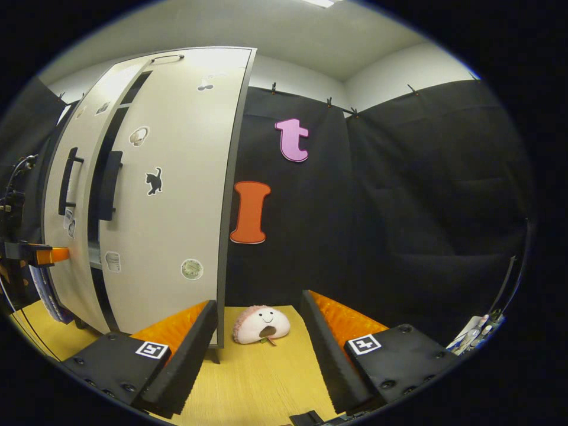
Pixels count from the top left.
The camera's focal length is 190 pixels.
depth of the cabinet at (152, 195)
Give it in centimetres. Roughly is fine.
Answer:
30
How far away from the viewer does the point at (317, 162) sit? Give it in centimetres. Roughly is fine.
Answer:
106
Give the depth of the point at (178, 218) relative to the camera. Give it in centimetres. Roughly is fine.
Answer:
32
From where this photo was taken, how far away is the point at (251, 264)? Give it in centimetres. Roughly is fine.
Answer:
89
